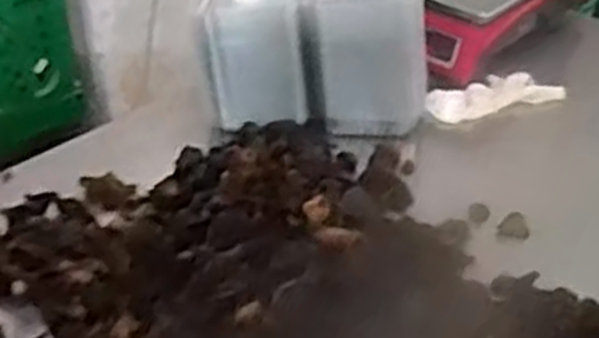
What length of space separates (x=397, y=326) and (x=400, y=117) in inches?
16.18

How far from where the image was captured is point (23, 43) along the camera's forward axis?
1.64 metres

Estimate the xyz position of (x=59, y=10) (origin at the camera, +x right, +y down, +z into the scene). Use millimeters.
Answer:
(-422, -280, 1678)

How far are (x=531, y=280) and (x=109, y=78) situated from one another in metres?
1.13

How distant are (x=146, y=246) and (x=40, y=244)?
0.10 meters

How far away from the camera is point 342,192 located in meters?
0.94

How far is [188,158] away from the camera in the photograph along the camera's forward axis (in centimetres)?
101.4

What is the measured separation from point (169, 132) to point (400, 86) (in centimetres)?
31.0

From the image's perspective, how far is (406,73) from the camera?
1.10 metres

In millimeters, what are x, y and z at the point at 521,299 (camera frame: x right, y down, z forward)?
(196, 116, 811)

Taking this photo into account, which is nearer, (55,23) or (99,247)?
(99,247)

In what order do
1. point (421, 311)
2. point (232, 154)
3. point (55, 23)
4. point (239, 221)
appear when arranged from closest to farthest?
point (421, 311) → point (239, 221) → point (232, 154) → point (55, 23)

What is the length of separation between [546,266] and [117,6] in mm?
1064

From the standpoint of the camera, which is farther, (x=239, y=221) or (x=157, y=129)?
(x=157, y=129)

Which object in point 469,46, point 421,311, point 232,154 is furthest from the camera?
point 469,46

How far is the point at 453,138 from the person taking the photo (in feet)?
4.08

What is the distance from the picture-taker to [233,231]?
90.4 centimetres

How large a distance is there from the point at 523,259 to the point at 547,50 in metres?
0.58

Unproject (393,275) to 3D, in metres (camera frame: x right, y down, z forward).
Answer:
(0.083, 0.095, 0.822)

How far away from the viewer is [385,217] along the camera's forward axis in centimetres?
93.0

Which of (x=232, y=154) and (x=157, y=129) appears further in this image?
(x=157, y=129)

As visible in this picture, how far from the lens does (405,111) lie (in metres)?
1.12

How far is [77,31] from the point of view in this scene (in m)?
1.71
